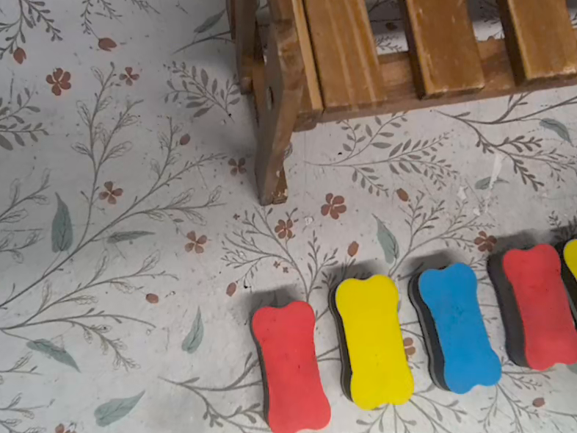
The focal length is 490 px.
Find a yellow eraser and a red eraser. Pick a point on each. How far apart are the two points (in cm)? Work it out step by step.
Yellow eraser: at (364, 301), depth ≈ 29.6 cm
Red eraser: at (296, 401), depth ≈ 28.2 cm
Difference in the image plane ≈ 6.7 cm
Depth difference = 29.6 − 28.2 = 1.4 cm
Straight-line distance = √(difference in the image plane² + depth difference²) = √(6.7² + 1.4²) = 6.8 cm
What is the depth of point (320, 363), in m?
0.31
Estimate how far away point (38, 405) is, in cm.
29.0
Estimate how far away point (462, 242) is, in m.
0.33
